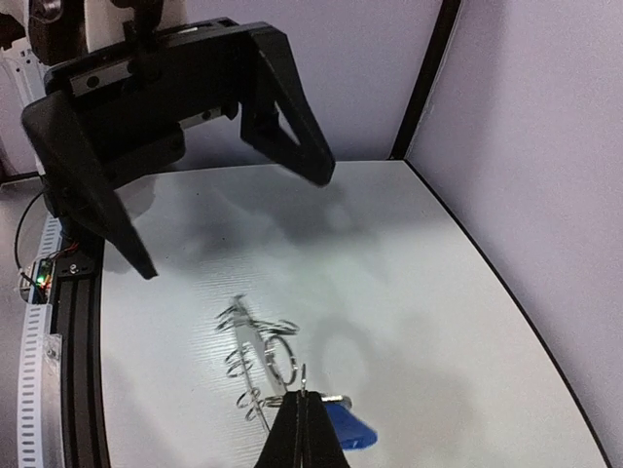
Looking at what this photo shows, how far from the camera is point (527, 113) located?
0.51 m

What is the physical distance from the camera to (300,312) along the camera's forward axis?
47.0cm

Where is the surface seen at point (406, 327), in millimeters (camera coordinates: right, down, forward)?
(158, 140, 480)

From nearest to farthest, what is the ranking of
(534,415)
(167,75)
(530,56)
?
(167,75) → (534,415) → (530,56)

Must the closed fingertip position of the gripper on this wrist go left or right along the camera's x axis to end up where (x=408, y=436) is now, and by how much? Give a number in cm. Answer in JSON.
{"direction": "right", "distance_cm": 13.4}

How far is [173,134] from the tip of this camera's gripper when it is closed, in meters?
0.14

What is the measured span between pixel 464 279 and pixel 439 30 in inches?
23.37

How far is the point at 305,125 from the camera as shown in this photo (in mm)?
134

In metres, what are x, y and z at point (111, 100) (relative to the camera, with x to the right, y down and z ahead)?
(-0.087, -0.061, 0.126)

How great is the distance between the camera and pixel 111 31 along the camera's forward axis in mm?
140

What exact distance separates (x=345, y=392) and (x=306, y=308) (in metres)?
0.14

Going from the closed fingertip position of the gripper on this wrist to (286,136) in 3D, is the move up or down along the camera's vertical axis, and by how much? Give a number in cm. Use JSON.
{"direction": "up", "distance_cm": 10.3}

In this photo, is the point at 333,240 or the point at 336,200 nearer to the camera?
the point at 333,240

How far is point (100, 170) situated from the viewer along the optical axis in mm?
99

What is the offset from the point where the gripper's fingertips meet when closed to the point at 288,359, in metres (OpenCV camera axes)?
(-0.019, 0.110, 0.322)

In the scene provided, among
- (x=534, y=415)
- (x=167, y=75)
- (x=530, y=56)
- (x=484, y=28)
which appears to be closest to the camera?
(x=167, y=75)

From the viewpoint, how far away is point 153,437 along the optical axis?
0.31 metres

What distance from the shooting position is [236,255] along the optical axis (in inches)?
20.65

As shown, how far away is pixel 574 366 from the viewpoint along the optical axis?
1.442 feet

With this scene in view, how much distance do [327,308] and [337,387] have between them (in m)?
0.12

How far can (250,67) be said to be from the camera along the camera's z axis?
14.5cm

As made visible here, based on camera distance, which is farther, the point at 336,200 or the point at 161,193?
the point at 336,200

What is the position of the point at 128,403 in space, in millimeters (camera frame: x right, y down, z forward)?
(-209, 202, 330)

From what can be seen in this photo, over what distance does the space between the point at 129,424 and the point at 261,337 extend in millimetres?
207

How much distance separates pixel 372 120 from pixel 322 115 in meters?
0.15

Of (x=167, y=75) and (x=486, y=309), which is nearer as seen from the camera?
(x=167, y=75)

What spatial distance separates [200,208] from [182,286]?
0.570 ft
